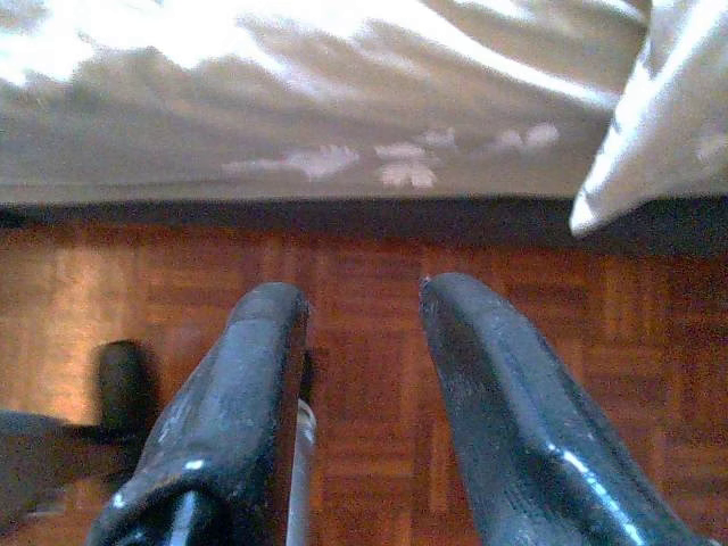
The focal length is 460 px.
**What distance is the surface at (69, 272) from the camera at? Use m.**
0.664 m.

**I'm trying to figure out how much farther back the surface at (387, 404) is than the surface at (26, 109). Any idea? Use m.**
0.428 m.

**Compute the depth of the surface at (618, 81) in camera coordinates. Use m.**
0.244 m.

